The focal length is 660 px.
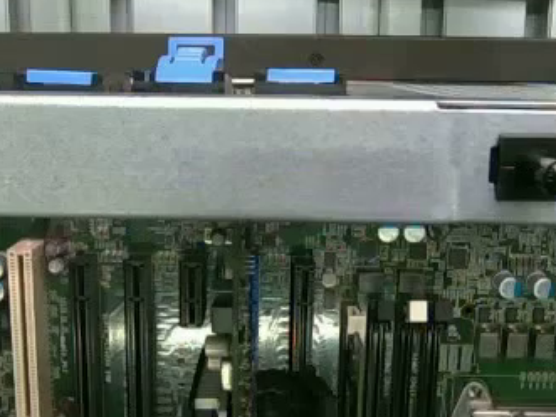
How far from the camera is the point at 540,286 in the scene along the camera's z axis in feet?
0.841

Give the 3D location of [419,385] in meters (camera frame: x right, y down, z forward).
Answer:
(0.054, 0.068, 0.260)

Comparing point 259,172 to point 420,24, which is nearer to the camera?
point 259,172

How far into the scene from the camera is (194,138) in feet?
0.433

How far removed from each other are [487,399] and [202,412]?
0.366 ft

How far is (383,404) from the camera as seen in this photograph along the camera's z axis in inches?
10.26

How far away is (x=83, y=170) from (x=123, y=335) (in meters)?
0.139

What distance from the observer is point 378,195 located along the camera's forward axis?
0.438ft

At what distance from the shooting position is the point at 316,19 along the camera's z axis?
25.8cm

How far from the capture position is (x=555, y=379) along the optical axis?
262 mm

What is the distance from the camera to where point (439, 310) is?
0.258m

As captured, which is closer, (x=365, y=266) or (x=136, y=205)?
(x=136, y=205)

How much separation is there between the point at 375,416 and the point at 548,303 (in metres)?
0.080

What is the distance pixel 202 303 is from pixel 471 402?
0.112m

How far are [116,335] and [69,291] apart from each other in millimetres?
25

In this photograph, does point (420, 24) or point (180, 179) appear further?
point (420, 24)

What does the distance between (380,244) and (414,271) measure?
0.65 inches

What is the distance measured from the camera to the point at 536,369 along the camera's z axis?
0.858 feet

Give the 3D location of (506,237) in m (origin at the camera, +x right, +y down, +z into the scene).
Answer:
(0.087, 0.011, 0.255)

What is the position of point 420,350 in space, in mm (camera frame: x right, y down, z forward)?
(55, 55, 259)

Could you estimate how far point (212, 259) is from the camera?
0.836 ft
